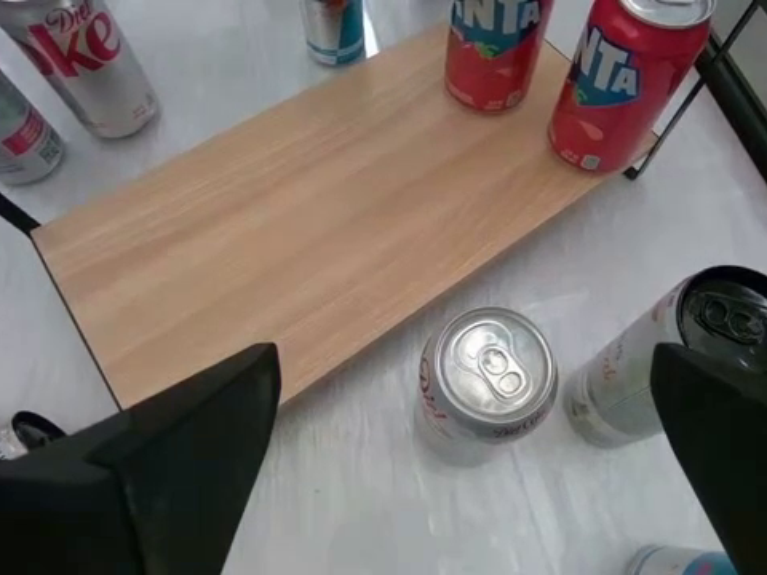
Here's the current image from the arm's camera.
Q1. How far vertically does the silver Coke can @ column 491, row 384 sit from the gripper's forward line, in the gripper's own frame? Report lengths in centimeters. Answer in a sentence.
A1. Viewed through the wrist-mounted camera, the silver Coke can @ column 491, row 384 is displaced vertically from the gripper's boresight by 6 cm down.

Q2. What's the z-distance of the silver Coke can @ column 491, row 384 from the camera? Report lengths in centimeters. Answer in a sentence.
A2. The image puts the silver Coke can @ column 491, row 384 at a depth of 23 cm.

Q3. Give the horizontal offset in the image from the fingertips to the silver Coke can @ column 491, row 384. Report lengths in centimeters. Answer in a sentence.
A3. Lining my fingers up with the silver Coke can @ column 491, row 384 takes a sideways move of 2 cm to the right.

